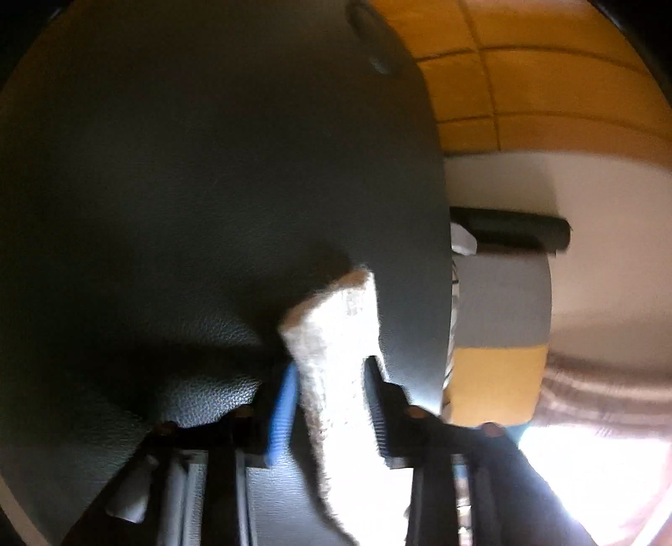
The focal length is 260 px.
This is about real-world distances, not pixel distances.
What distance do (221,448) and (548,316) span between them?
1.195 m

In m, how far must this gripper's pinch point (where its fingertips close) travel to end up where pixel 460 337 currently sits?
0.966

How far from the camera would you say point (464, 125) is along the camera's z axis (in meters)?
0.791

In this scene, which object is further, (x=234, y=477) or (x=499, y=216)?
(x=499, y=216)

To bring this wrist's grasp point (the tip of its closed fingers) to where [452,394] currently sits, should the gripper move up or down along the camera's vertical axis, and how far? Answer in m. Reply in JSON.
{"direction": "down", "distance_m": 0.405}

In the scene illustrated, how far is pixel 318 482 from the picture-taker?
0.497 feet

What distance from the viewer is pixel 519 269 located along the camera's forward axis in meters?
0.836

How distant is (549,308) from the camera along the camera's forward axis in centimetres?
79.0

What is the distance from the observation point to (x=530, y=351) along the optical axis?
2.673ft

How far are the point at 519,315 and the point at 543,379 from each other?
1.303 feet

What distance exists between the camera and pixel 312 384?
132 mm

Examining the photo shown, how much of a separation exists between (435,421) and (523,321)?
106.3 cm

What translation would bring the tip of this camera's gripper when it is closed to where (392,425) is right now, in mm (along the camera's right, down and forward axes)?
(20, 8, -58)

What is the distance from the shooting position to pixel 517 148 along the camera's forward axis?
0.858 m

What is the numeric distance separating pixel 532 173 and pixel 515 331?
785mm

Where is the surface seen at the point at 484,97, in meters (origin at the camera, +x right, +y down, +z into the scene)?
(0.530, -0.671, 0.580)

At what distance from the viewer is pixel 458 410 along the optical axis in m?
0.944

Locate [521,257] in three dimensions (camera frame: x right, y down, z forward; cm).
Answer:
(77.3, -13.8, 83.1)

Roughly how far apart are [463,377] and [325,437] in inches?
39.39

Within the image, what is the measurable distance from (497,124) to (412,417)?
1169 mm

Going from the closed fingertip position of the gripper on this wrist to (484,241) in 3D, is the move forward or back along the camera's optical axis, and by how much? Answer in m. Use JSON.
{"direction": "forward", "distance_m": 0.767}

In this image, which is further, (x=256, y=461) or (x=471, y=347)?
(x=471, y=347)

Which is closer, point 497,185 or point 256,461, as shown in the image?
point 256,461

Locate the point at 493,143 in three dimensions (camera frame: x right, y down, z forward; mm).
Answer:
(761, -694, 881)

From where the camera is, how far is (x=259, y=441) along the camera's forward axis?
6.4cm
